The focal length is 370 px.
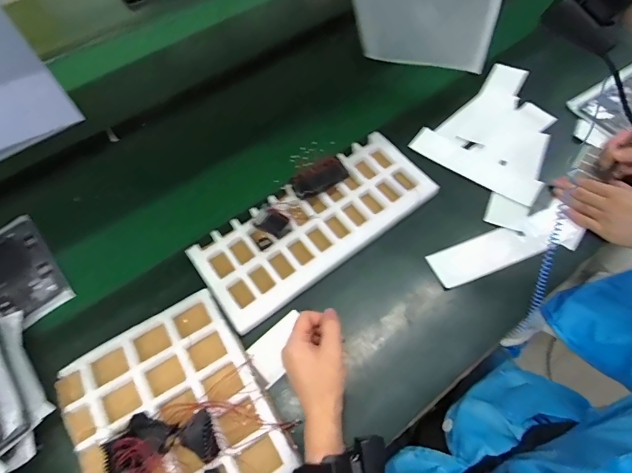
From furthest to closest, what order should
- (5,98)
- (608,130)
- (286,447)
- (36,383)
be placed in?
1. (608,130)
2. (5,98)
3. (36,383)
4. (286,447)

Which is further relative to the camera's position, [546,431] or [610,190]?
[610,190]

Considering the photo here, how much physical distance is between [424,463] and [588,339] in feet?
1.31

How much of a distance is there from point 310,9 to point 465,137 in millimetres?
794

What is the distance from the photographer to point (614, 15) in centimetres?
34.4

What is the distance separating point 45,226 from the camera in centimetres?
64.3

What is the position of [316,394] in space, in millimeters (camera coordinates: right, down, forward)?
(0, 174, 409)

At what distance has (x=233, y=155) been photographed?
745 millimetres

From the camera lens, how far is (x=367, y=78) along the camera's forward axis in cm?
72.6

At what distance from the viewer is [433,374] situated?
1.580 feet

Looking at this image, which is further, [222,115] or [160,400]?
[222,115]

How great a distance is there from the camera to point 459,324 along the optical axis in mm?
517

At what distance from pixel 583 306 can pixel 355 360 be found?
47.1cm

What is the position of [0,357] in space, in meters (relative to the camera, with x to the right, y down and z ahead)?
(-0.401, 0.154, 0.474)

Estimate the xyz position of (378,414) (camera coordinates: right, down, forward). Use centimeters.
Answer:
(7.6, 21.8, 45.5)

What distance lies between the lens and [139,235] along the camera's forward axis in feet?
2.34

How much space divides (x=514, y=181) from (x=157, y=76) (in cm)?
80.7

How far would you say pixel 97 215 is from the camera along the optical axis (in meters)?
0.68

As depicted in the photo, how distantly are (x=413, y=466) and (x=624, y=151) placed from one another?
544 millimetres

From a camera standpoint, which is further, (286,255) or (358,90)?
(358,90)

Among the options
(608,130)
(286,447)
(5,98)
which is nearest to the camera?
(286,447)

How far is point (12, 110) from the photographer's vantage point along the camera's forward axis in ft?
1.82

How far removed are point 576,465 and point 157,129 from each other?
768mm
